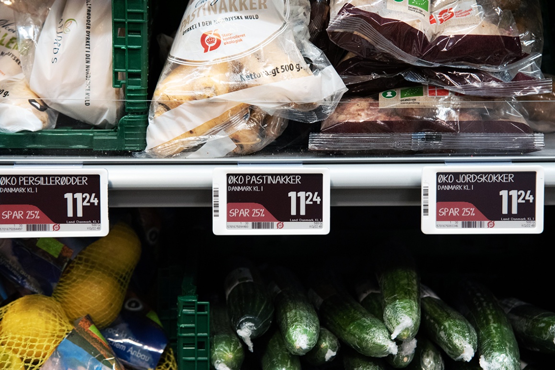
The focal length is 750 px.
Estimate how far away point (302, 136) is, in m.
0.847
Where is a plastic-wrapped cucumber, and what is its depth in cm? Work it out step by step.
Position in the image: (399, 292)
Endpoints: (392, 245), (405, 340)
Apparent span = sqrt((405 - 392)^2 + (340 - 245)^2) = 96 px
Real span: about 11.0 cm
Depth = focal length * real span / apparent span = 750 * 11.0 / 96 = 85.9 cm
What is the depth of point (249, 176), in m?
0.736
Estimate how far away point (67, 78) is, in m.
0.791
